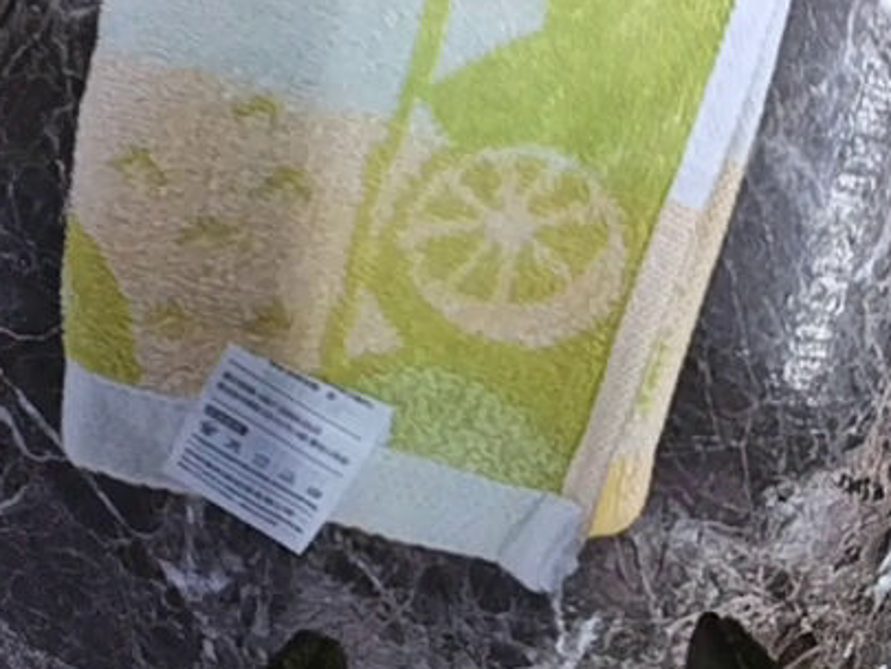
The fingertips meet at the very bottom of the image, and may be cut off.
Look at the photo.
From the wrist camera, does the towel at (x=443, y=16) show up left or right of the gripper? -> Left.
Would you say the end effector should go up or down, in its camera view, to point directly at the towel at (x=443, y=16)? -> Up.
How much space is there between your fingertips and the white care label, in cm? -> About 5.9 centimetres.
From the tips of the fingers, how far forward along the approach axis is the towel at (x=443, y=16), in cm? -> About 6.2 centimetres.
